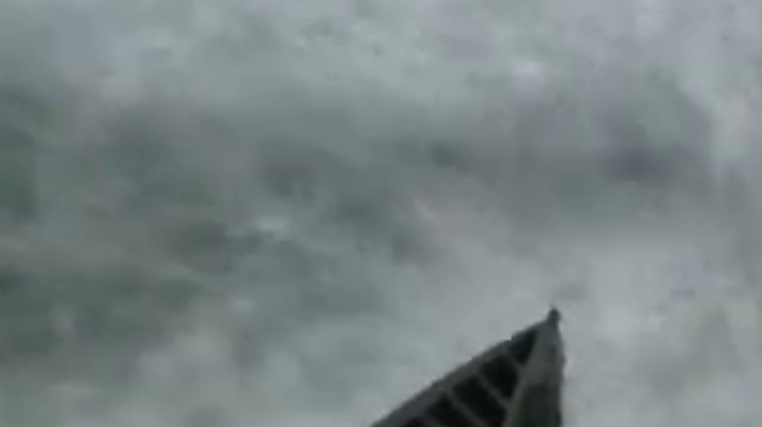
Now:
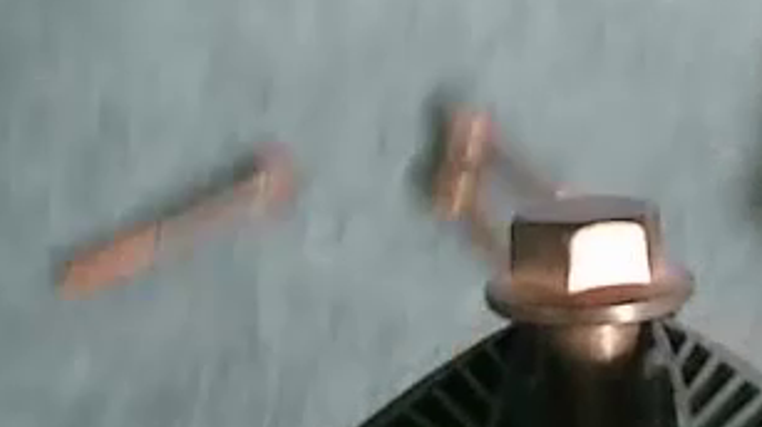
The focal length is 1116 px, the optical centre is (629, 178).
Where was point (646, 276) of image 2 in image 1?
moved
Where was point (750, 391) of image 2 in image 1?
on the gripper
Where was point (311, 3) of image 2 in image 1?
out of view
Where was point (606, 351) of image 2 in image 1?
moved
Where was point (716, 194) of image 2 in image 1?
out of view
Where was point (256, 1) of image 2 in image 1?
out of view
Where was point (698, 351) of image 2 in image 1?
on the gripper
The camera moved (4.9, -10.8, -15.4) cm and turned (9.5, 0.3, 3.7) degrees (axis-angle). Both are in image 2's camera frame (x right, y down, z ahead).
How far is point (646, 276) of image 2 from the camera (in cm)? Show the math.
Same point in image 1: it moved, so can't triangulate
Depth ≈ 11.5 cm
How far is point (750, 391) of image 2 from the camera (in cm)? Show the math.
Same point in image 1: it moves with the camera, so can't triangulate
Depth ≈ 10.9 cm
